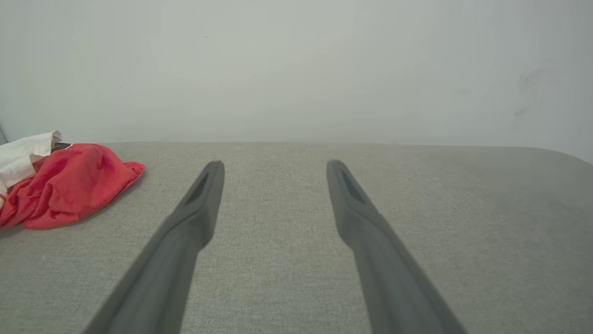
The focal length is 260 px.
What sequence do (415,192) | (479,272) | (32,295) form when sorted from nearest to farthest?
(32,295), (479,272), (415,192)

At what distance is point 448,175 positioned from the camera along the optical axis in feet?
1.346

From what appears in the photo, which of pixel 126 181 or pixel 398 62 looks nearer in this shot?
pixel 126 181

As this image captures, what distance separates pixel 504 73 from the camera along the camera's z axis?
659 mm

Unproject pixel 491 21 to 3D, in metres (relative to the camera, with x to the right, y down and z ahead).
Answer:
(0.458, -0.340, 0.586)

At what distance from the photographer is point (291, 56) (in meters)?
0.576

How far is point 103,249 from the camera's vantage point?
0.816 feet

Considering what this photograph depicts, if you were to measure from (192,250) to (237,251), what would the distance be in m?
0.195

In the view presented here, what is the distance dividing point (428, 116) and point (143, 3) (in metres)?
0.728

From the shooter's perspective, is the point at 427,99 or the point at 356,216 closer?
the point at 356,216

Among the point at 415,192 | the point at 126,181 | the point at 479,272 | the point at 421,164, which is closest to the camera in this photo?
the point at 479,272

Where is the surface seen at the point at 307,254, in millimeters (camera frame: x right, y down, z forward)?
(11, 86, 264)

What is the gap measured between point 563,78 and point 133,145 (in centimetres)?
106.9

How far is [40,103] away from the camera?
0.566m

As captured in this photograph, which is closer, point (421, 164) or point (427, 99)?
point (421, 164)

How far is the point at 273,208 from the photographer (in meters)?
0.313

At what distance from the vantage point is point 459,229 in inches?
12.14

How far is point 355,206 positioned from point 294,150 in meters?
0.378

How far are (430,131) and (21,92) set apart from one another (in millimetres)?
1041

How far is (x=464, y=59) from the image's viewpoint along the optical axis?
2.060 ft

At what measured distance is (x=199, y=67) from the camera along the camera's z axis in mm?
566

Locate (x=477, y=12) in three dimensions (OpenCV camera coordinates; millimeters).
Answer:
(414, -353, 571)

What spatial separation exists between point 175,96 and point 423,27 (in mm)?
596
